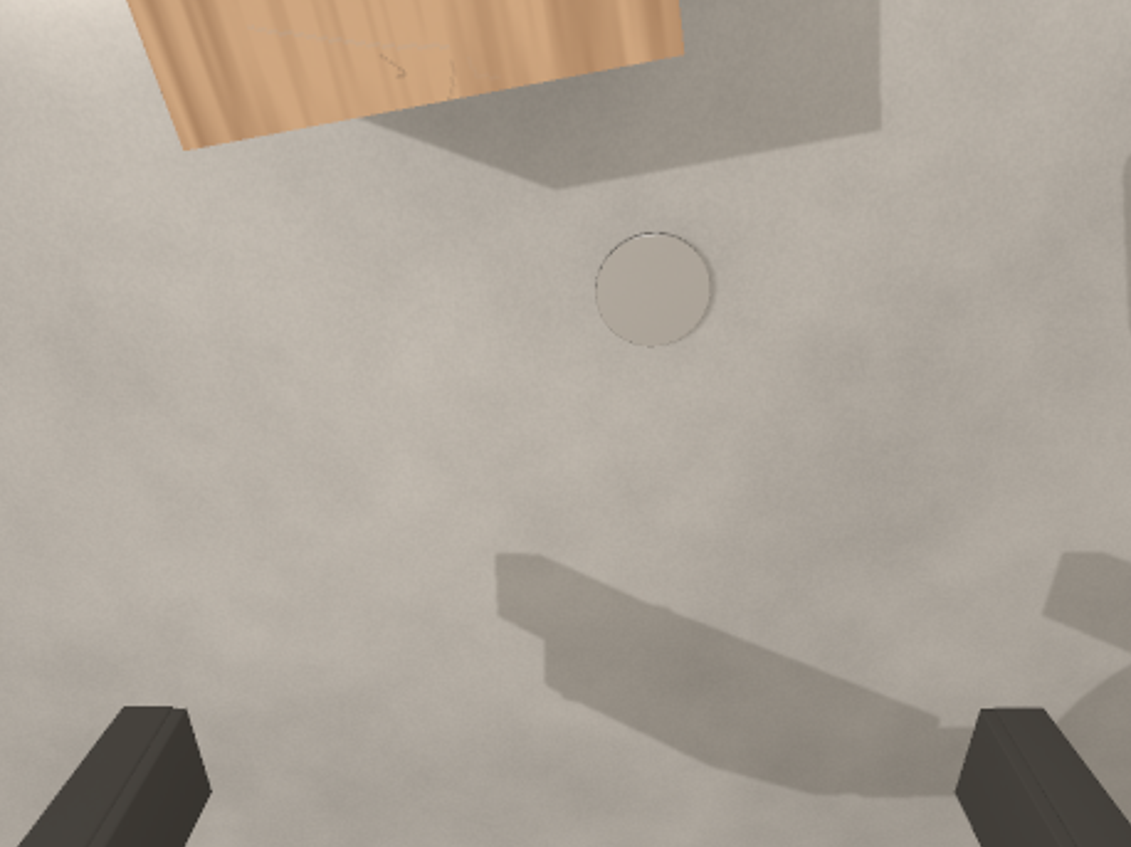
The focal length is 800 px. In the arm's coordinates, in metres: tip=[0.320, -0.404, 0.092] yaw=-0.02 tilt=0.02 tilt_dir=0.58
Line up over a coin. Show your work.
Coin: at (653, 290)
Spot straight below the gripper: (579, 495)
Error right in the picture ≈ 0.013 m
Error up in the picture ≈ 0.043 m
Picture right, in the arm's axes = (cos(yaw), sin(yaw)) = (cos(-0.02), sin(-0.02)) = (1.000, -0.020)
Picture up, in the arm's axes = (-sin(yaw), cos(yaw)) = (0.020, 1.000)
Move = error right × picture right + error up × picture up = 0.013 × (1.000, -0.020) + 0.043 × (0.020, 1.000) = (0.014, 0.043) m
Target = tip + move = (0.320, -0.404) + (0.014, 0.043) = (0.334, -0.361) m
Length of the move = √(0.014² + 0.043²) = 0.045 m
Lined up before moving (within 0.02 m)? 0.045 ≥ 0.02, so no
